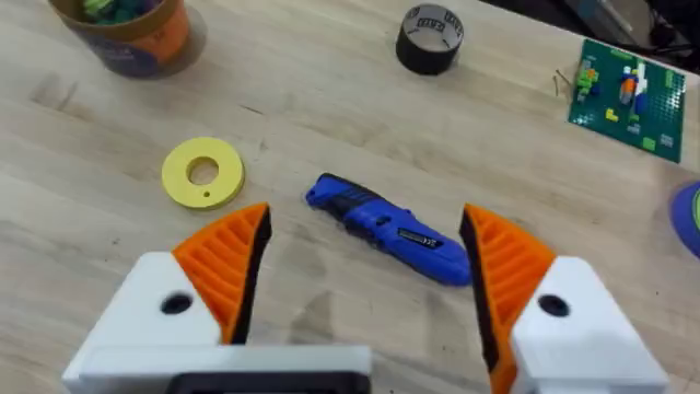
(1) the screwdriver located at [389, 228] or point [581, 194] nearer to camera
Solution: the screwdriver located at [389, 228]
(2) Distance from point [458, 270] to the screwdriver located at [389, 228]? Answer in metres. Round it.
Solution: 0.08 meters
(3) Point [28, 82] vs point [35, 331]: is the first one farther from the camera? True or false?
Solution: true
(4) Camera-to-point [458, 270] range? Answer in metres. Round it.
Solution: 0.42 meters
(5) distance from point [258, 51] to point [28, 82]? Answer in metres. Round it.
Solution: 0.28 meters
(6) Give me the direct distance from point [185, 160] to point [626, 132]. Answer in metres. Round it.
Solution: 0.58 meters
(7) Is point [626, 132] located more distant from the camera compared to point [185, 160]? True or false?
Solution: true
